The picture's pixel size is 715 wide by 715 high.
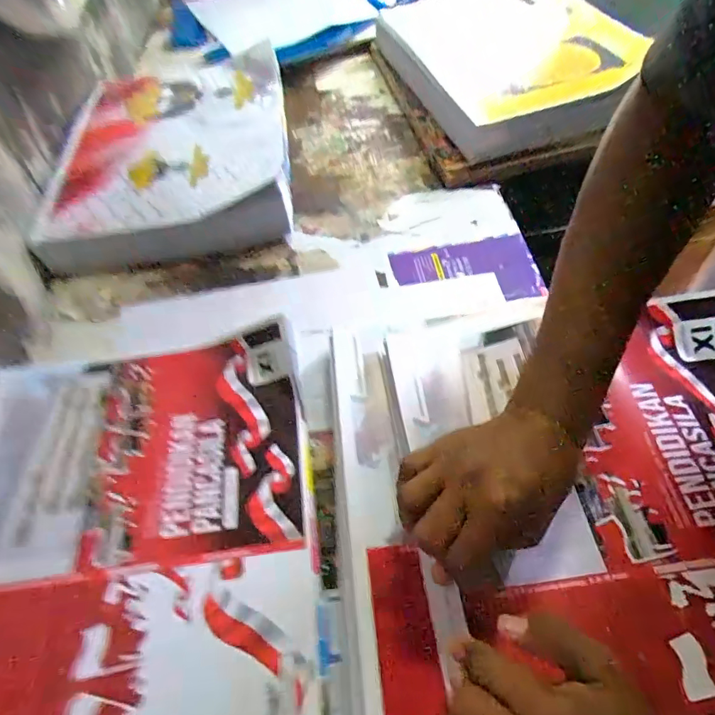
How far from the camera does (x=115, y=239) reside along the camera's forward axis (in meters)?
0.585

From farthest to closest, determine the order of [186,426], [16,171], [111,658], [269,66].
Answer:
1. [269,66]
2. [16,171]
3. [186,426]
4. [111,658]

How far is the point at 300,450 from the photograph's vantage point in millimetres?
435

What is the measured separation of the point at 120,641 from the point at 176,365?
249 mm

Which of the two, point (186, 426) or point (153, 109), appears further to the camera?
point (153, 109)

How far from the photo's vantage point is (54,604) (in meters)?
0.366

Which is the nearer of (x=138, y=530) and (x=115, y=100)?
(x=138, y=530)

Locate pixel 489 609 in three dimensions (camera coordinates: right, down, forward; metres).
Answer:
(0.090, 0.173, 0.319)

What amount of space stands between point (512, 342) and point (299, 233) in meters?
0.325

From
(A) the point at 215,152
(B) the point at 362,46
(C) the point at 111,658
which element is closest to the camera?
(C) the point at 111,658

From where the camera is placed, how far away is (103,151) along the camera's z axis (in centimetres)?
67.7

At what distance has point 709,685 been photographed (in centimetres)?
28.2

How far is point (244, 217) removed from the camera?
0.586 m

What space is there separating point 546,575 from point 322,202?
0.532 meters

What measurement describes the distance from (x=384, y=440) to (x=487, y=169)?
459 mm

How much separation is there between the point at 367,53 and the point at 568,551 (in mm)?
990

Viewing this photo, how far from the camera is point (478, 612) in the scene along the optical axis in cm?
31.8

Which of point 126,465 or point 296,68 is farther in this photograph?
point 296,68

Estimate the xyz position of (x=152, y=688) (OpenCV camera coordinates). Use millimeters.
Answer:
(-148, 240, 337)

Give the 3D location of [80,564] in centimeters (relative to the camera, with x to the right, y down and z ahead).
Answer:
(-22.8, 17.1, 38.4)

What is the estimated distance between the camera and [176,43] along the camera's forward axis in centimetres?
113.8

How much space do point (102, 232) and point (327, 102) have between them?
1.615 feet

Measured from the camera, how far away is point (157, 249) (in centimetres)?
59.8
